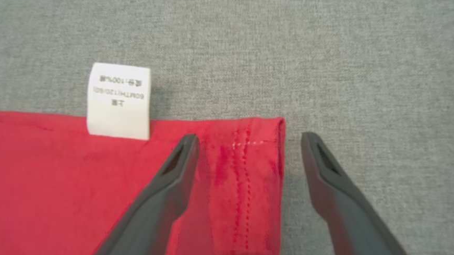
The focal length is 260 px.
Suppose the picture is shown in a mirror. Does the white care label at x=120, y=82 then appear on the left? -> no
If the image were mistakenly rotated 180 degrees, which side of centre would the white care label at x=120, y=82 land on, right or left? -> right
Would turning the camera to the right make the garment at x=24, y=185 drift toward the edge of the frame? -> yes
